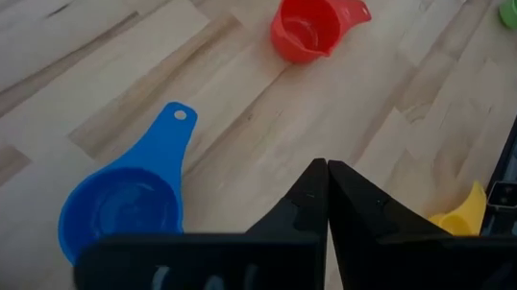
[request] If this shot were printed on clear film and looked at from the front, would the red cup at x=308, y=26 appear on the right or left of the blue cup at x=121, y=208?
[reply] right
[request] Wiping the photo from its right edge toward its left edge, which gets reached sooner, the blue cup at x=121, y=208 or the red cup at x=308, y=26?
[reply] the red cup
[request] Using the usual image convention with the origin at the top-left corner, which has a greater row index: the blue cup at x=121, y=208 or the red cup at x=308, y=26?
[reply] the blue cup
